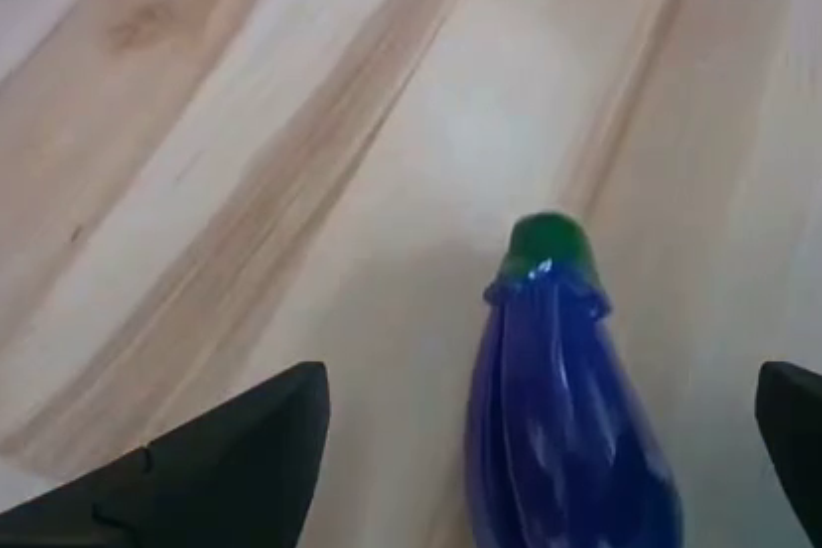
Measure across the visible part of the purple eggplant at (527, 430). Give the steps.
Actual size: about 3.0 cm
Opposite edges: (466, 452), (633, 393)
Size in the image = sqrt((633 - 466)^2 + (452 - 393)^2) = 177 px
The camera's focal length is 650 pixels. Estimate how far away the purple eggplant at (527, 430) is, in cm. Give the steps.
Depth = focal length * actual size / size in the image = 650 * 3.0 / 177 = 11.0 cm
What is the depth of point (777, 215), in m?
0.159
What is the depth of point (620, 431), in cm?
10.6
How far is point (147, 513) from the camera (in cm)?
6.1
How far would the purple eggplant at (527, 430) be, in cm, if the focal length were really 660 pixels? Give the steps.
Depth = focal length * actual size / size in the image = 660 * 3.0 / 177 = 11.2 cm
